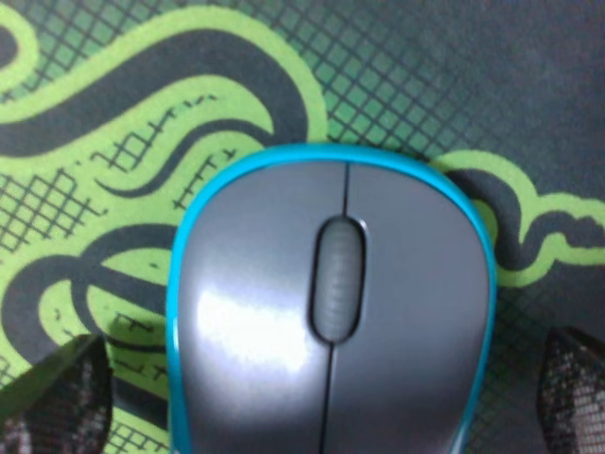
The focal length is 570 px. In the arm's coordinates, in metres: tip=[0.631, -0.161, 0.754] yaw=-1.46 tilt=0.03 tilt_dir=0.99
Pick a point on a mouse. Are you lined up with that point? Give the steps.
Mouse: at (331, 298)
Going straight down, the gripper lands at: (323, 376)
Offset right in the picture ≈ 0.001 m
Offset up in the picture ≈ 0.027 m
Picture right, in the arm's axes = (cos(yaw), sin(yaw)) = (cos(-1.46), sin(-1.46)) = (0.111, -0.994)
Picture up, in the arm's axes = (-sin(yaw), cos(yaw)) = (0.994, 0.111)
Move = offset right × picture right + offset up × picture up = 0.001 × (0.111, -0.994) + 0.027 × (0.994, 0.111) = (0.027, 0.002) m
Goal = tip + move = (0.631, -0.161) + (0.027, 0.002) = (0.658, -0.159) m
Distance to move = √(0.027² + 0.002²) = 0.027 m
Lined up (within 0.02 m)? 0.027 ≥ 0.02, so no
